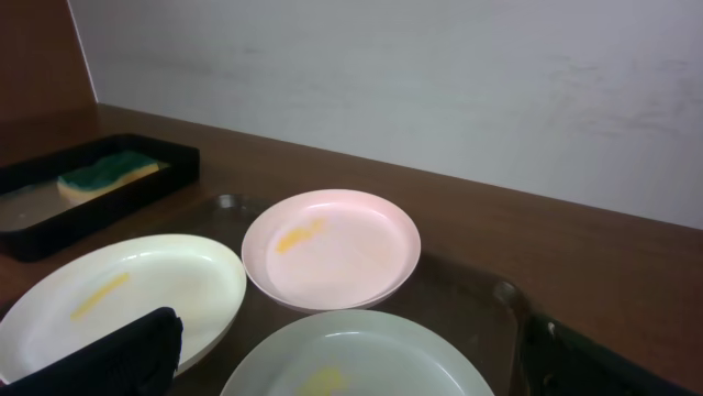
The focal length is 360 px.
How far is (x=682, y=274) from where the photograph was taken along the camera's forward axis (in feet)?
1.357

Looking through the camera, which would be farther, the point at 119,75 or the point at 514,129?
the point at 119,75

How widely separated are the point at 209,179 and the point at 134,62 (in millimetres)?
483

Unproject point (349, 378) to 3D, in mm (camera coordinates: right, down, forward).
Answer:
(1, 138, 269)

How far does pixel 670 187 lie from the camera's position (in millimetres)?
498

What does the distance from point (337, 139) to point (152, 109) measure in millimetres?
509

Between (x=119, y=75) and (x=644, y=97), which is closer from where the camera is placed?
(x=644, y=97)

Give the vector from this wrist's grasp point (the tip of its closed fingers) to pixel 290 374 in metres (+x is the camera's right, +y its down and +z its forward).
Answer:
(-0.043, 0.099, 0.173)

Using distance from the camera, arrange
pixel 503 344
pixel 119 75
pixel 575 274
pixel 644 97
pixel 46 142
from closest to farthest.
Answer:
pixel 503 344
pixel 575 274
pixel 644 97
pixel 46 142
pixel 119 75

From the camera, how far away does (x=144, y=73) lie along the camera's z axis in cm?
83.5

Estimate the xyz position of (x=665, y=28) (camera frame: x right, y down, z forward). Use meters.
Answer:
(0.389, -0.207, 0.434)

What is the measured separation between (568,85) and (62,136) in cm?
91.4

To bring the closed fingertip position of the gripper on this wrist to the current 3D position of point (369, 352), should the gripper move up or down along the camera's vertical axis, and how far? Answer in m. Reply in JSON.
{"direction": "down", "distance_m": 0.091}

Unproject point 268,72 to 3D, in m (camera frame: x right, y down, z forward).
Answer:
(-0.155, -0.242, 0.693)

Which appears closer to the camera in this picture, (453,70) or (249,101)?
(453,70)

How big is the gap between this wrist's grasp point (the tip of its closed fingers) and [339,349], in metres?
0.213

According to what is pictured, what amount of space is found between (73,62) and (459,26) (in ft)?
3.030

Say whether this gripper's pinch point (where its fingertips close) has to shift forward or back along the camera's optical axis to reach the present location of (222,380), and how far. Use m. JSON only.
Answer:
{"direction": "forward", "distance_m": 0.174}

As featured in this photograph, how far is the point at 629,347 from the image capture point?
314mm

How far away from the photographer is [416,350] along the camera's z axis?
282 mm

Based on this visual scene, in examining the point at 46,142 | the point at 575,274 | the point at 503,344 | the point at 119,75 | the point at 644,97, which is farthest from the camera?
the point at 119,75

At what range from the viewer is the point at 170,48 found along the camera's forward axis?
771 mm

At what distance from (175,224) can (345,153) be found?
1.143 feet

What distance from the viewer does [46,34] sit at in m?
0.818

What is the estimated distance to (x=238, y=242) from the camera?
1.391 feet

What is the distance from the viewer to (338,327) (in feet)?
0.979

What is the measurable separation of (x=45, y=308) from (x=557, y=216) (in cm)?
61.4
